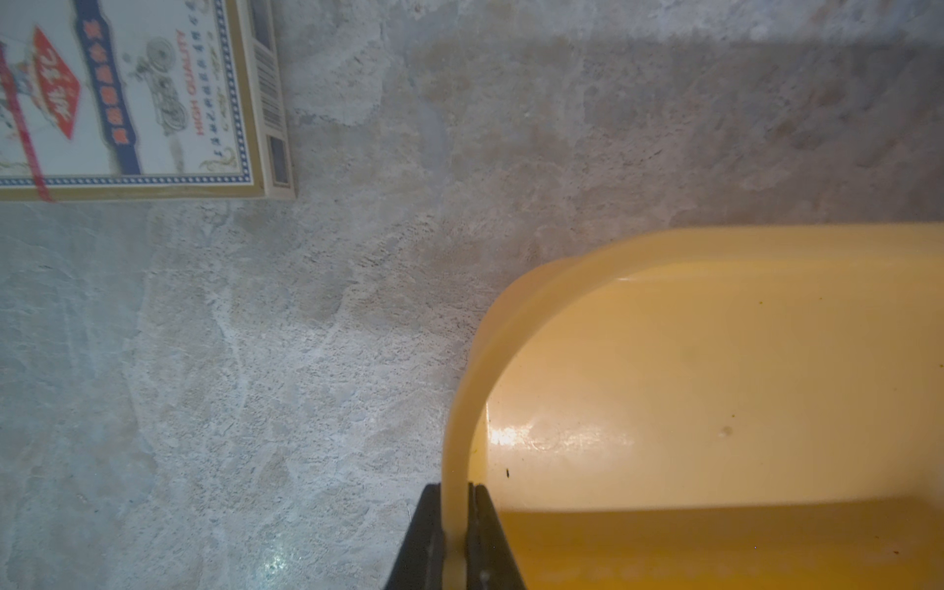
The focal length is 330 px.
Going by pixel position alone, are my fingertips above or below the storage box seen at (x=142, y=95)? below
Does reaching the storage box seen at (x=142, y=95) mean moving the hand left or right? left
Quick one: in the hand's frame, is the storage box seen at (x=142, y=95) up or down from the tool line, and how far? 0.097 m up
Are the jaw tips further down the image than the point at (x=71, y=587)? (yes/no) no
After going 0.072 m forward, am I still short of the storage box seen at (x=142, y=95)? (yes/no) no
